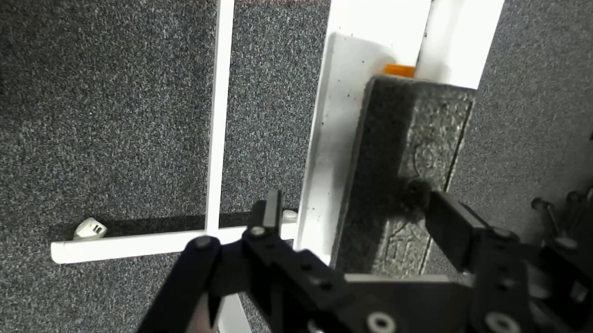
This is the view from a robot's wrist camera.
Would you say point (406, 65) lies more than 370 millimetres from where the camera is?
no
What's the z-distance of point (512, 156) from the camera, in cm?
about 158.0 centimetres
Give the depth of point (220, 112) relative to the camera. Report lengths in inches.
about 30.4 inches
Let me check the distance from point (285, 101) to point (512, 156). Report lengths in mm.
about 1270 millimetres
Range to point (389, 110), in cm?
about 14.7 centimetres
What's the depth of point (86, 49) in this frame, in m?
about 0.756 metres
